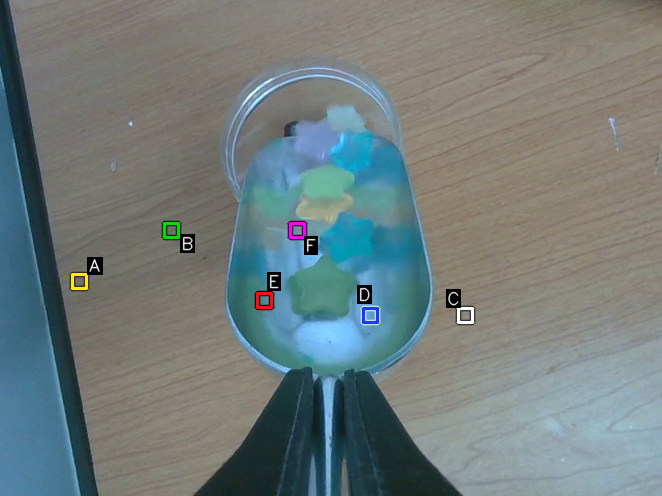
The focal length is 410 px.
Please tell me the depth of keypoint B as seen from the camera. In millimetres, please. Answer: 247 millimetres
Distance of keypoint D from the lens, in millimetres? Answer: 116 millimetres
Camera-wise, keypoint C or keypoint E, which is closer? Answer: keypoint E
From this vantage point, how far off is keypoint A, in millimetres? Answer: 250 millimetres
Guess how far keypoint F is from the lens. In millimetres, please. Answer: 132 millimetres
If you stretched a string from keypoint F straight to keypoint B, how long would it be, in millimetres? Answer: 144 millimetres
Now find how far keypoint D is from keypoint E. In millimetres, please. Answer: 32 millimetres
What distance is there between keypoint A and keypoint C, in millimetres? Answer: 232 millimetres
